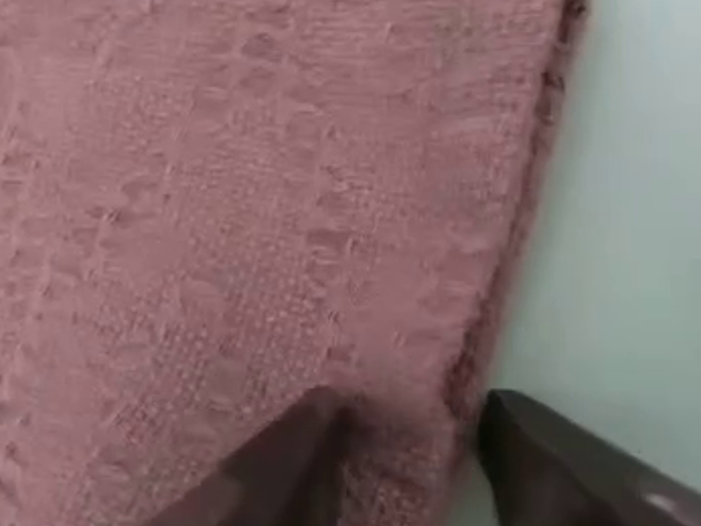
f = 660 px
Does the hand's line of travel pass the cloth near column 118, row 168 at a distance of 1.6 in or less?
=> no
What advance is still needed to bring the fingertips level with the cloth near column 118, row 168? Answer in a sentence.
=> Depth-wise, along the approach, the cloth near column 118, row 168 lies in front of the fingers by 2.6 cm.
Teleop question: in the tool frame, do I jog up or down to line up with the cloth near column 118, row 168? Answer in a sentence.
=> To aim directly at the cloth near column 118, row 168, the end effector must shift, in its own frame, up.
